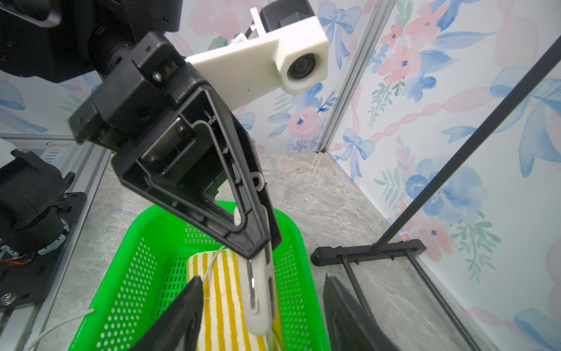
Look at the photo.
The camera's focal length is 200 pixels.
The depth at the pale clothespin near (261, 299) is 9 cm.
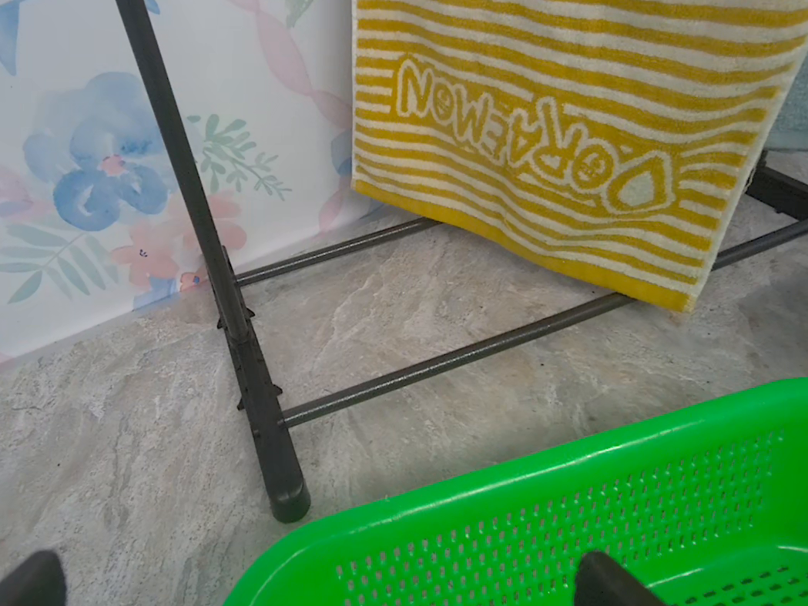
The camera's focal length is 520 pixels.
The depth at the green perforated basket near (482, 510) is 25 cm.
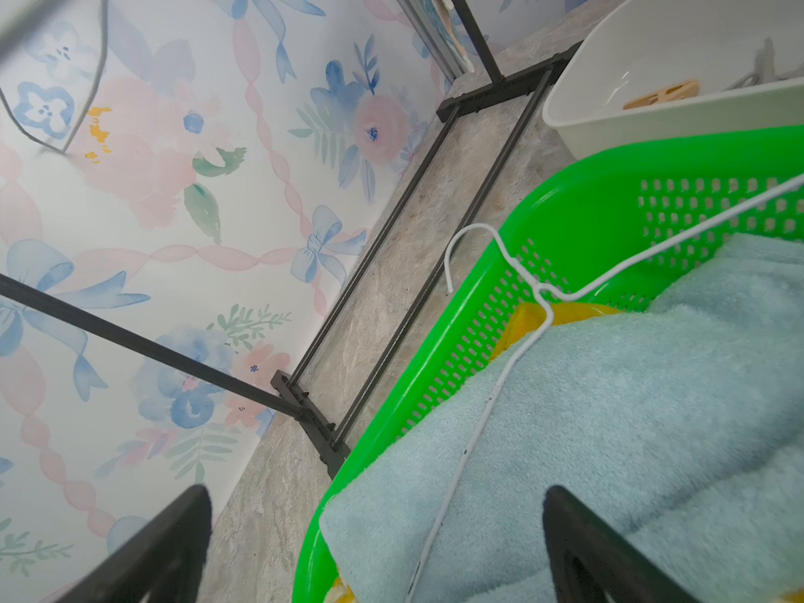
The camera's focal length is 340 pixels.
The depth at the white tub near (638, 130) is 29 cm.
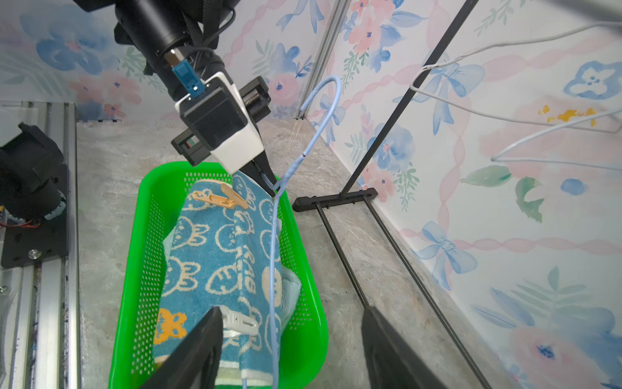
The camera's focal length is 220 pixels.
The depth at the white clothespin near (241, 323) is 24 cm.
